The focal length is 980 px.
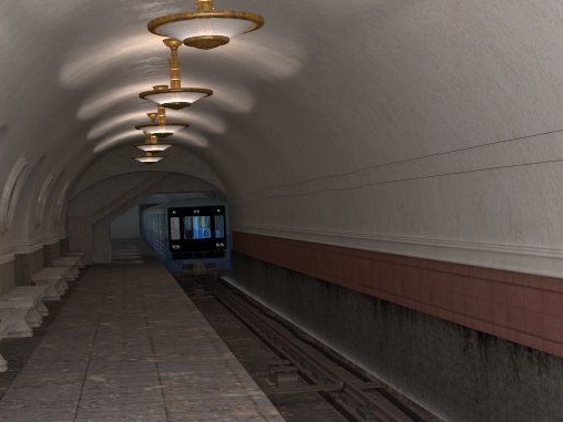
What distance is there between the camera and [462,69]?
9072 millimetres

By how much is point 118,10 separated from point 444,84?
3580 mm

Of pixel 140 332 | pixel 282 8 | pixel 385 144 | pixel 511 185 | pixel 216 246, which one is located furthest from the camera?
pixel 216 246

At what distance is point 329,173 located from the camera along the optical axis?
16.5 m

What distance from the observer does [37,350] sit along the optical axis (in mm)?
12167

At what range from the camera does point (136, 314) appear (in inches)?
640

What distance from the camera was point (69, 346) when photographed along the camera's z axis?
492 inches

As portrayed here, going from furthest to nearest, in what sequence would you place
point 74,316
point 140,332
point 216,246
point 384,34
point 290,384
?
point 216,246, point 74,316, point 290,384, point 140,332, point 384,34

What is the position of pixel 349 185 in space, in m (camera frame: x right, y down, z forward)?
(1.05, -0.40, 15.48)

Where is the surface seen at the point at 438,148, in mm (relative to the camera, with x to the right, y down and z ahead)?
(1693, -676, 10904)

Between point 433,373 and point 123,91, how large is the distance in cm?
815

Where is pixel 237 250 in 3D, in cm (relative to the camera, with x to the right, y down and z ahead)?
(-143, 130, 3210)

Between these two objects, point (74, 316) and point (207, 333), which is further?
point (74, 316)

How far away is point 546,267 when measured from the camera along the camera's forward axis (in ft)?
28.8

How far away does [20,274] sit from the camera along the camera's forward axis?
63.4 ft

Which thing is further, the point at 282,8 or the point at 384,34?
the point at 282,8

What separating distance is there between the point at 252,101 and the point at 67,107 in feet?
11.3

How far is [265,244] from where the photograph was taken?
84.5 feet

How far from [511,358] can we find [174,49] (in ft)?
20.0

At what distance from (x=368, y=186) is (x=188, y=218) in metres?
18.5

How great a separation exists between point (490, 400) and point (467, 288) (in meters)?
1.19

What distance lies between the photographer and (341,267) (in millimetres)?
16865
